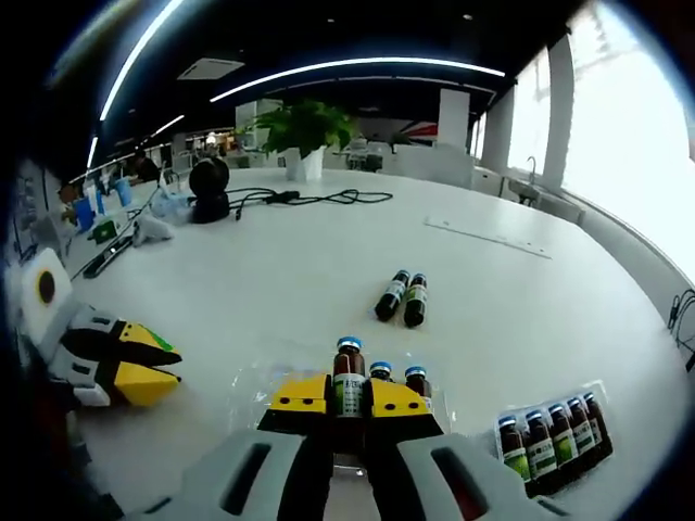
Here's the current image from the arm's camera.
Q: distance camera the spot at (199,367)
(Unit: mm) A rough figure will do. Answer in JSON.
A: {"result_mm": 142}
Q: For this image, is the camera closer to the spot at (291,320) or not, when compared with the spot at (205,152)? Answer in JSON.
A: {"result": true}
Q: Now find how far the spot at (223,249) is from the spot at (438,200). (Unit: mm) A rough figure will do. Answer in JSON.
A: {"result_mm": 581}
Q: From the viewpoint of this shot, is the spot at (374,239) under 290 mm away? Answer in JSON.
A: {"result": false}
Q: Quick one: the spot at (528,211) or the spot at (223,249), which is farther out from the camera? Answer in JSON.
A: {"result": "spot at (528,211)"}
